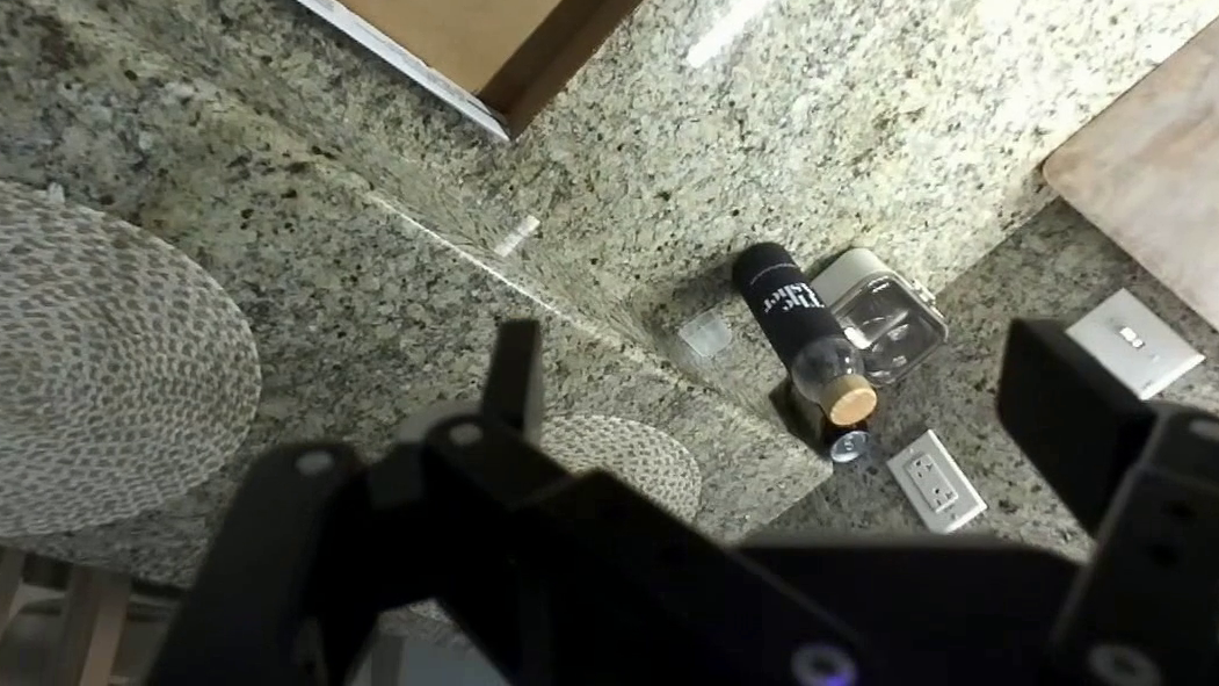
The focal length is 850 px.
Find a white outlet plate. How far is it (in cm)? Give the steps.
Position in the image: (935, 482)
Endpoints: (910, 503), (960, 467)
Apparent size = sqrt((960 - 910)**2 + (503 - 467)**2) = 62 px
Real size ~ 7.2 cm
Distance from the camera = focal length * real size / apparent size = 850 * 7.2 / 62 = 98.7 cm
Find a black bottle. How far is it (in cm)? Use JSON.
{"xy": [788, 304], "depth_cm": 89.6}
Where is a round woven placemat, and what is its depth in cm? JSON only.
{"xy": [44, 362], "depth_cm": 66.6}
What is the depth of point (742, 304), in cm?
102.8
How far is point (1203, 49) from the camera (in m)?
0.944
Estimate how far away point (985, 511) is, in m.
0.957
